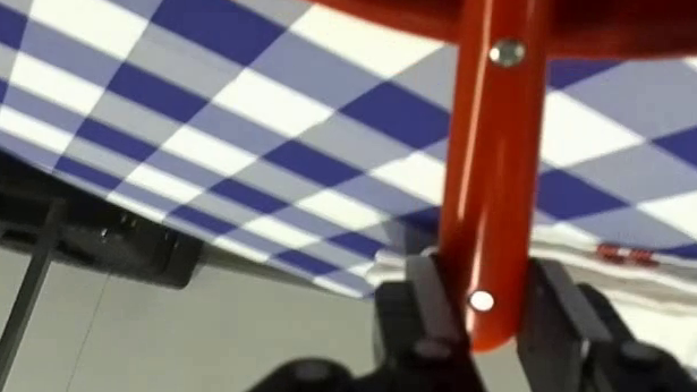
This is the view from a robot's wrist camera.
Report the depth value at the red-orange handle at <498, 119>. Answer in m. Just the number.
0.150
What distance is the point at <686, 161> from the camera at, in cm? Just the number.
28.9
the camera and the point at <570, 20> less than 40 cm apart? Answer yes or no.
Yes.
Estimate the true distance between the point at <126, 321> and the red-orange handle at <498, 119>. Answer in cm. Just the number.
138.6
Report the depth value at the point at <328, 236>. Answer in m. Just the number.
0.487
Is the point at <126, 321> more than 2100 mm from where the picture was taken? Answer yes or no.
No.
